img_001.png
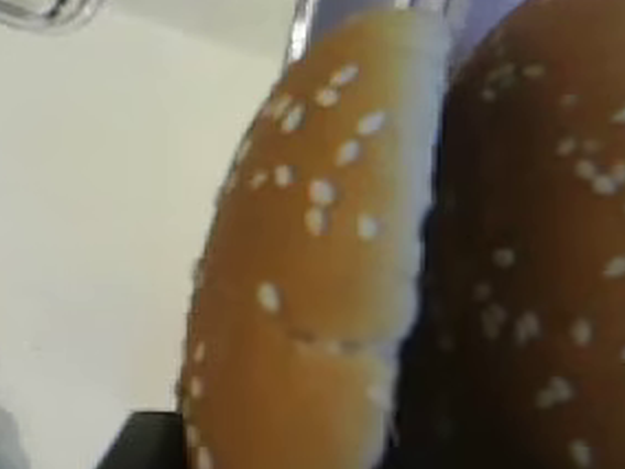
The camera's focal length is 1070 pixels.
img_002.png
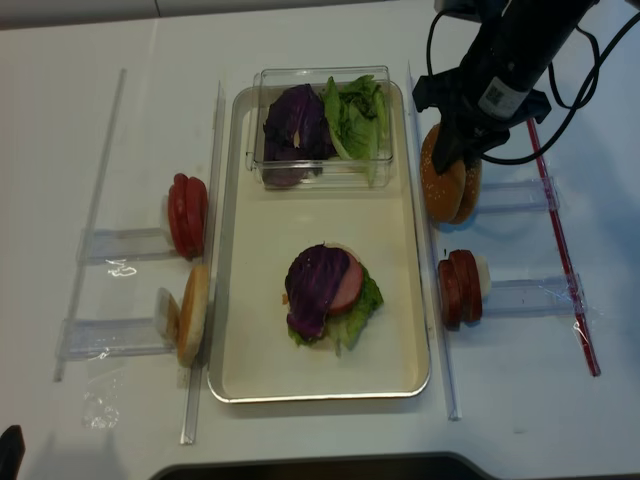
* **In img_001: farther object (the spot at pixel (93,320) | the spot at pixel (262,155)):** The spot at pixel (93,320).
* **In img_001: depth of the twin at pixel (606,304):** 0.11 metres.
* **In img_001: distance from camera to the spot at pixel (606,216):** 0.11 metres.
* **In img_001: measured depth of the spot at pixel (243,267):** 0.10 metres.
